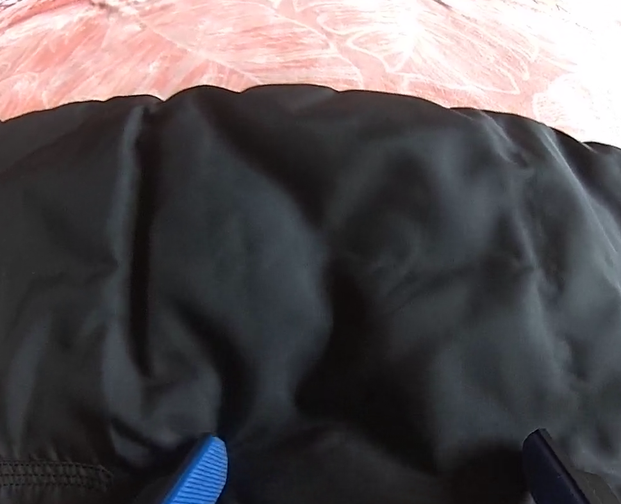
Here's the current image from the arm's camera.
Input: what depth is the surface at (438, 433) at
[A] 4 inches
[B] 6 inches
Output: A
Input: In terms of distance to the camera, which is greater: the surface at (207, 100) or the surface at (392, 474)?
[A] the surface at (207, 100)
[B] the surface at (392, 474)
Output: A
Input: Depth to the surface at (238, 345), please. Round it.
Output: 4 inches
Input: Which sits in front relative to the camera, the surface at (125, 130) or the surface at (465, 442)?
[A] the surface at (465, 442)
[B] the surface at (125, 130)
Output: A
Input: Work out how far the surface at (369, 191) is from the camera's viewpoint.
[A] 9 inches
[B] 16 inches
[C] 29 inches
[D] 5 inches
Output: D
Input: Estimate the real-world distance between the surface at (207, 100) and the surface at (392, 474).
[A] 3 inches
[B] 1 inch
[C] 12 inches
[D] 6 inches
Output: D
